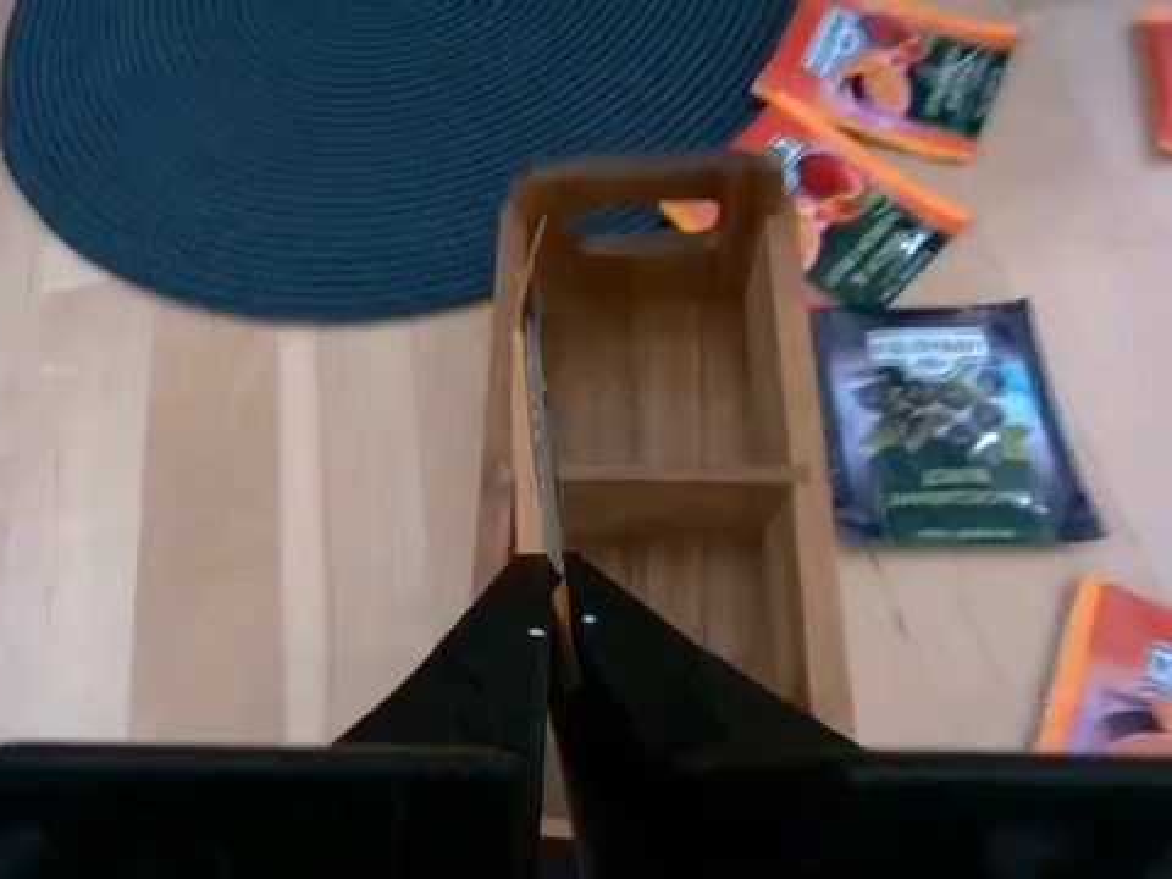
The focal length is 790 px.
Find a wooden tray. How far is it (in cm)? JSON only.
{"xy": [672, 328], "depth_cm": 24.5}
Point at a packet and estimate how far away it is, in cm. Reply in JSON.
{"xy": [948, 460], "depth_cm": 21.8}
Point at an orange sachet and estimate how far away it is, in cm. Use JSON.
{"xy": [877, 223], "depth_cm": 25.5}
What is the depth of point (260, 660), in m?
0.230
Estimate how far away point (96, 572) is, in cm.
25.0
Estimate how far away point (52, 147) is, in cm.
33.1
